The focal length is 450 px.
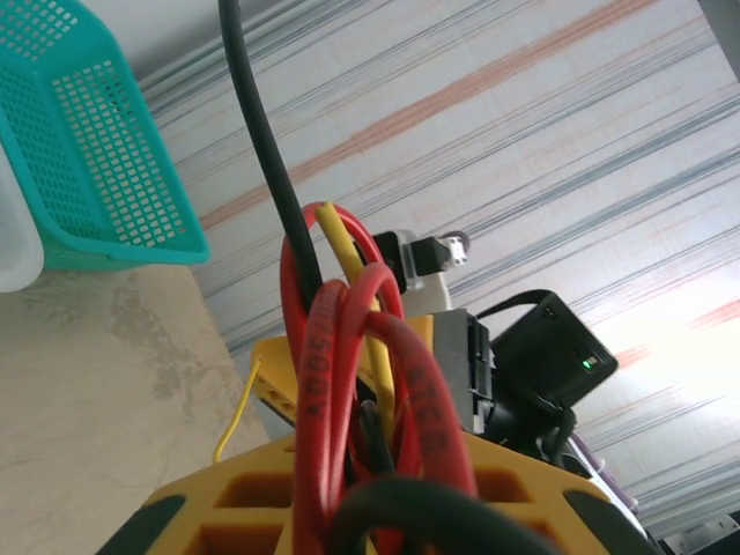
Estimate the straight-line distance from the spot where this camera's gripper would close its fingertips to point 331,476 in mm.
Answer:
37

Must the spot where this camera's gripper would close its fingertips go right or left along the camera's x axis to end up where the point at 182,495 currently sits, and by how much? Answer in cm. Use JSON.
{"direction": "left", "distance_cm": 2.7}

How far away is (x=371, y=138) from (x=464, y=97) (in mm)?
171

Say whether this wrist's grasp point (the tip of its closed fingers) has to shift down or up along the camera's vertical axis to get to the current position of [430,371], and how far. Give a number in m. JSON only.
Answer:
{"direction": "up", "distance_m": 0.021}

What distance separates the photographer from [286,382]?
0.224 meters

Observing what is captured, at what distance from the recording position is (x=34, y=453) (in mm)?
349

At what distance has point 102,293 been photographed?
19.98 inches

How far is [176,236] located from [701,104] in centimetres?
83.6

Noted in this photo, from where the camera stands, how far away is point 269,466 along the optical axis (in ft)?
0.238

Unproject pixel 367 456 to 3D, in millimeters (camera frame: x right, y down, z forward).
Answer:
(0, 34, 85)

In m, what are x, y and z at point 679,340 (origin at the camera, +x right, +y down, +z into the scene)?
(0.522, 0.110, 0.742)

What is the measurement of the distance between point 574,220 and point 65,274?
0.727m

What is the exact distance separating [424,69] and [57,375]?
0.688 m

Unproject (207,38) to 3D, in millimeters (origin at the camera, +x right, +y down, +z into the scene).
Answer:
(-282, -422, 799)

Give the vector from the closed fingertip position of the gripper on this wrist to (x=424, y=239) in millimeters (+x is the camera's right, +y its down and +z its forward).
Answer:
(36, -56, 187)

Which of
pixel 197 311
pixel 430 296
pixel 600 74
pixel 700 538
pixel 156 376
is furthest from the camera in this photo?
pixel 700 538

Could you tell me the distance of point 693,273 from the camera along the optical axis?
0.737 m

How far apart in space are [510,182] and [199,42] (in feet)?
1.980

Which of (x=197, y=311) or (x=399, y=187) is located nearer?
(x=197, y=311)

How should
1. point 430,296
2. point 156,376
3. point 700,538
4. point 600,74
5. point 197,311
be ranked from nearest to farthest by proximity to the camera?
point 430,296 < point 156,376 < point 197,311 < point 600,74 < point 700,538

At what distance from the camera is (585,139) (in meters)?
0.746

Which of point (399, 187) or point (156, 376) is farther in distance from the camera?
point (399, 187)

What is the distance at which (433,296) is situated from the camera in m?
0.271

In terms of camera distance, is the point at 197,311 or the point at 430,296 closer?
the point at 430,296

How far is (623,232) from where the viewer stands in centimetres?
74.5

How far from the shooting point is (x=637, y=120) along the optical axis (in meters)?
0.738

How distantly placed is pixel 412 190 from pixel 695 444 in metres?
0.638
